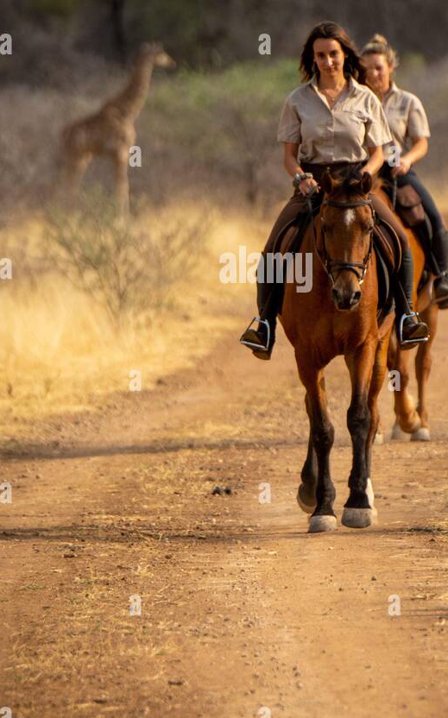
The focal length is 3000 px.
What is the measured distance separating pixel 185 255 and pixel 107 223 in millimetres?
5321

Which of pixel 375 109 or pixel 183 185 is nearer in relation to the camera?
pixel 375 109

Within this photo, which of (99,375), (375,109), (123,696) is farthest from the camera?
(99,375)

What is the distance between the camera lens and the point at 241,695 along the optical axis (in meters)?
10.8

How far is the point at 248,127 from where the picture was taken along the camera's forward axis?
41265 mm

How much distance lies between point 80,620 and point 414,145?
727 centimetres

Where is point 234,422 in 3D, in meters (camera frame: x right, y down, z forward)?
(0.08, 0.46, 21.78)

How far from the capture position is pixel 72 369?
25.1m

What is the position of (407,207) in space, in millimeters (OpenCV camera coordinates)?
(1173, -967, 19128)

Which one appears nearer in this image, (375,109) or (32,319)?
(375,109)

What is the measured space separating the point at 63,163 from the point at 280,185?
22.3 feet

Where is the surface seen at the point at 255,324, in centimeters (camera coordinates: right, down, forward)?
(17, -19, 1630)

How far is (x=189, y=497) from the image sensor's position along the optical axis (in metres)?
17.3

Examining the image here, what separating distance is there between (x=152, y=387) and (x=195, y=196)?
51.5ft

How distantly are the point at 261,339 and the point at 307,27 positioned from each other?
5550 centimetres

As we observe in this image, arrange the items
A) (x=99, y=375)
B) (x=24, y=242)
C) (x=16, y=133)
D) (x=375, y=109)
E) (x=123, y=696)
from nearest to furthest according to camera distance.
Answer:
(x=123, y=696) < (x=375, y=109) < (x=99, y=375) < (x=24, y=242) < (x=16, y=133)

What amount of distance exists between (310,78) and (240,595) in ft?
13.9

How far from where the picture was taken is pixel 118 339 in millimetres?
27298

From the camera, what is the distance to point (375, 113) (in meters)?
16.3

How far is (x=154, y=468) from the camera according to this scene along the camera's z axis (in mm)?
18865

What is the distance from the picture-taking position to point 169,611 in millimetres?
12876

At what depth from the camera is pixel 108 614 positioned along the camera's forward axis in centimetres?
1288
